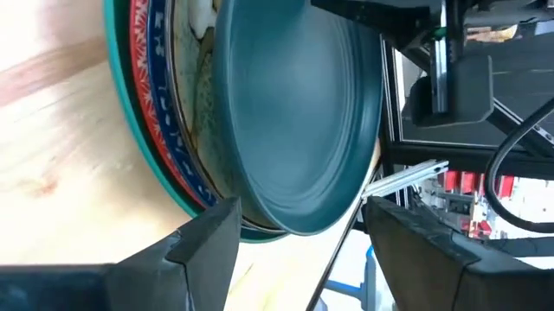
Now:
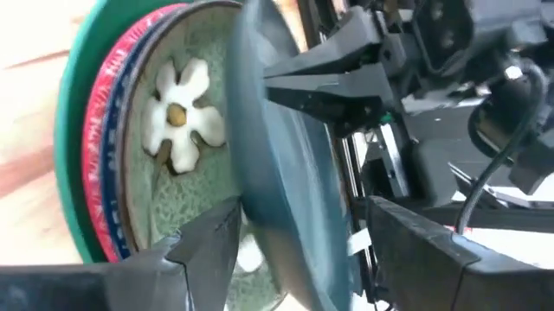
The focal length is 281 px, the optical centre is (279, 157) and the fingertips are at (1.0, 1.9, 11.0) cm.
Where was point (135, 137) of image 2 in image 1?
[182, 8]
